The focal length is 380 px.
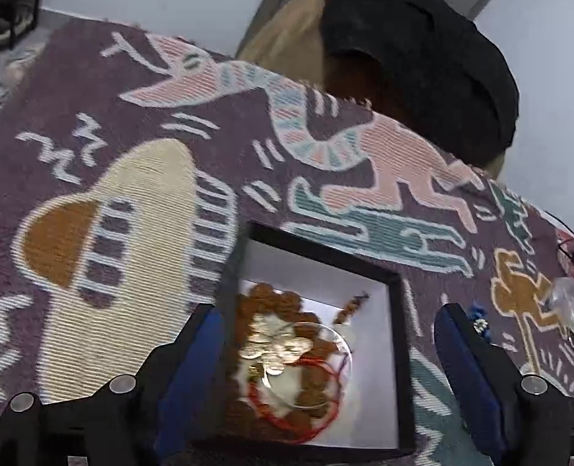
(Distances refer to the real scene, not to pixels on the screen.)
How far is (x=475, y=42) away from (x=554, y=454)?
2.447ft

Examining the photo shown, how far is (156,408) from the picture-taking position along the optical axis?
0.242ft

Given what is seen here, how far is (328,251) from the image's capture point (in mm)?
223

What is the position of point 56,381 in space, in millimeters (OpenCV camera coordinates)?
(-123, 79, 160)

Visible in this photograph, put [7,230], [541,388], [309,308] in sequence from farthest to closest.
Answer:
[309,308]
[7,230]
[541,388]

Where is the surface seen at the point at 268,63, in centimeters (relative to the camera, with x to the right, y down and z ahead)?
(-3.4, -26.6, 55.4)

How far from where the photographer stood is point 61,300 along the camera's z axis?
0.19m

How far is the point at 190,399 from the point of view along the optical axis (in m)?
0.09

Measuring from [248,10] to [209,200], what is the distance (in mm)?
1473

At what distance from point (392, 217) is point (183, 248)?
0.21 m

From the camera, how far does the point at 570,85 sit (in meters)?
0.92

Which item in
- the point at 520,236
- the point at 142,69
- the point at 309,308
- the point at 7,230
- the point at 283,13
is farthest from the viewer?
the point at 283,13

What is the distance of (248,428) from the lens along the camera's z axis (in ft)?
0.59

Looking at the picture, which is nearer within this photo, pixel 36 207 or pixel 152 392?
pixel 152 392

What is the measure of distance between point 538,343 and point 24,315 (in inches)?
19.36

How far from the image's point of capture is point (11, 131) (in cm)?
21.7

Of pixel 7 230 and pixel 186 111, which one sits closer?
pixel 7 230

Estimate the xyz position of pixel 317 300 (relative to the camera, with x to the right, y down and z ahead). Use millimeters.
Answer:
(20, 46, 253)

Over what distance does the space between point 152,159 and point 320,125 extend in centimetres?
19.4

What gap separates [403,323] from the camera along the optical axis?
21.3 centimetres

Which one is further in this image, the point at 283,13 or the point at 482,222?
the point at 283,13

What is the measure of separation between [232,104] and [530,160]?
1.13 meters

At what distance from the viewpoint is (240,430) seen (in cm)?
17.7
